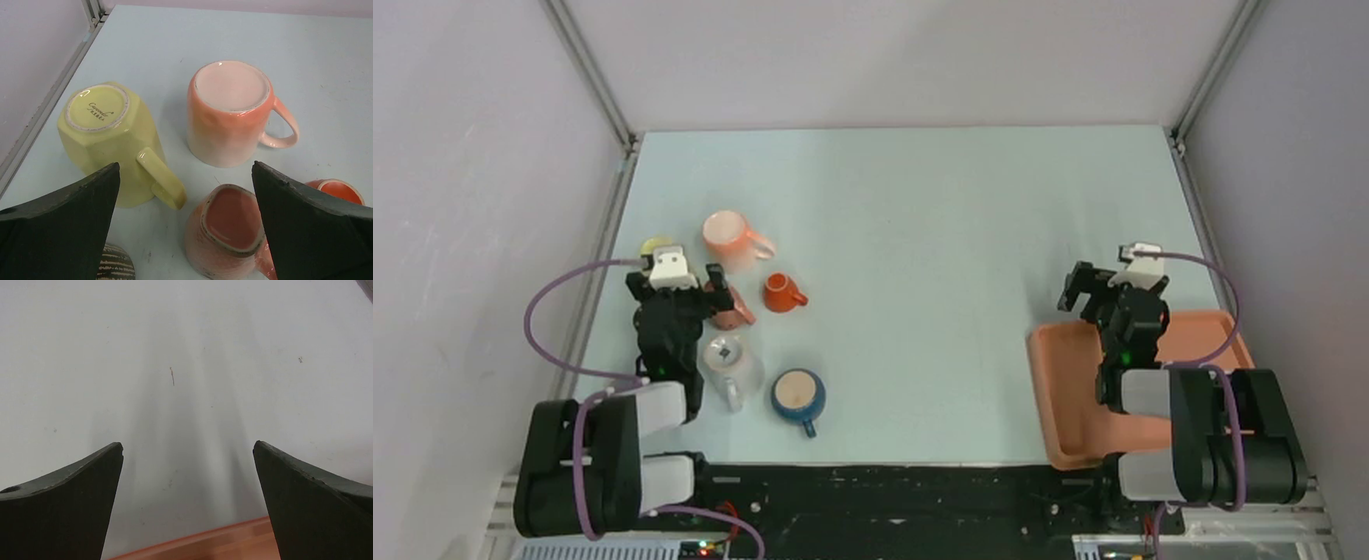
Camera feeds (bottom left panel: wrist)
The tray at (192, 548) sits 2.9 inches from the gripper's fingertips.
